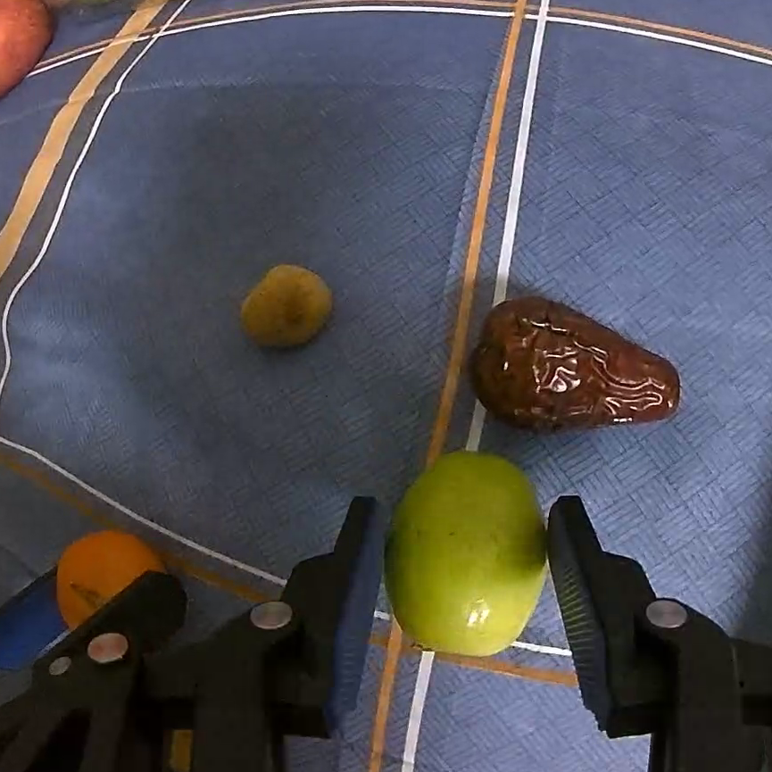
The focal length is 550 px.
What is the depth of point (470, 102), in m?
0.18
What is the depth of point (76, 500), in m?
0.16
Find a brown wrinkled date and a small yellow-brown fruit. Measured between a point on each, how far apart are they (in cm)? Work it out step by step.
Brown wrinkled date: at (569, 374), depth: about 13.0 cm
Small yellow-brown fruit: at (286, 319), depth: about 15.1 cm
Gap in the image plane: about 7.8 cm
Depth gap = 15.1 - 13.0 = 2.1 cm
Distance = sqrt(gap in the image plane^2 + depth gap^2) = sqrt(7.8^2 + 2.1^2) = 8.1 cm
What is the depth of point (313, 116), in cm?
18.4
